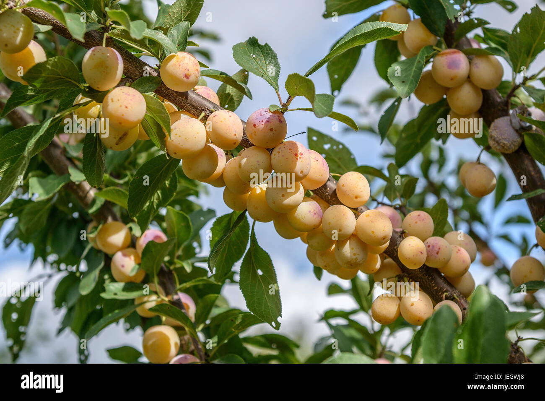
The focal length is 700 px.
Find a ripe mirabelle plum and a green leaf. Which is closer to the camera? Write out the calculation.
Ripe mirabelle plum: pixel (102, 67), depth ~ 36.4 cm
Green leaf: pixel (260, 285), depth ~ 44.9 cm
Depths: 36.4 < 44.9
Answer: ripe mirabelle plum
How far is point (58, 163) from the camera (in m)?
0.583
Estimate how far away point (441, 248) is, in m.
0.426
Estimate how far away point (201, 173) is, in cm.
39.3
